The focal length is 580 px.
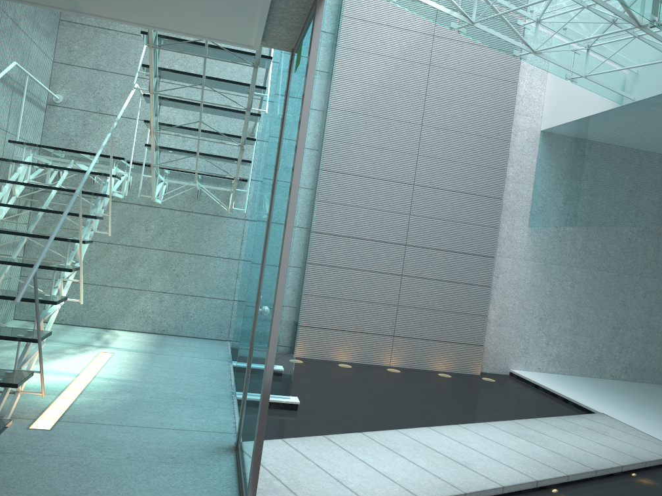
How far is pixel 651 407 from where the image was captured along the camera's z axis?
17.7ft

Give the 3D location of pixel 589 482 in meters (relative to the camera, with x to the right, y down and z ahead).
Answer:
(1.47, 1.33, 3.34)

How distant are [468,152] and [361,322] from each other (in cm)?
209

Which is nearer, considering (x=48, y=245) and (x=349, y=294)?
(x=48, y=245)

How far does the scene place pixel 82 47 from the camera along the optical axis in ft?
17.7

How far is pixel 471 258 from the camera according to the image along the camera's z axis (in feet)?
19.8

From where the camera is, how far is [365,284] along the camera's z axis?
19.2ft

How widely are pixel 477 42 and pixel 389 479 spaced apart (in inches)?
186

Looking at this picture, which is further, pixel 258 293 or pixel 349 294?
pixel 349 294

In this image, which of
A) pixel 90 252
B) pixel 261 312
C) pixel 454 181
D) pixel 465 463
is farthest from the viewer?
pixel 454 181

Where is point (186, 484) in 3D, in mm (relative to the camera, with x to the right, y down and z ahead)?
(-606, 990, 2468)

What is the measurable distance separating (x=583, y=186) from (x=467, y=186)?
1.12 metres

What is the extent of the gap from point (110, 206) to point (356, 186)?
2.52 meters

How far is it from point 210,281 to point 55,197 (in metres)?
1.63

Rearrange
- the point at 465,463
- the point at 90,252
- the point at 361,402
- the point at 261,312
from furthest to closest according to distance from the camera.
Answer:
the point at 90,252
the point at 361,402
the point at 465,463
the point at 261,312

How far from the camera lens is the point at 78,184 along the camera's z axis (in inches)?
214

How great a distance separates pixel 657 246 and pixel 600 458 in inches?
156

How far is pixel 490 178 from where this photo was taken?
6.06 metres

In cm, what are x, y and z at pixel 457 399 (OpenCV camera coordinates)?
(106, 127, 491)

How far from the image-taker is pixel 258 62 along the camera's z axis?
11.5ft

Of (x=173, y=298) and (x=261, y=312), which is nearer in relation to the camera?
(x=261, y=312)

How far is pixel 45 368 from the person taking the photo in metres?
3.93

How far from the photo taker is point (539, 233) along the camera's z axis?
6.40m
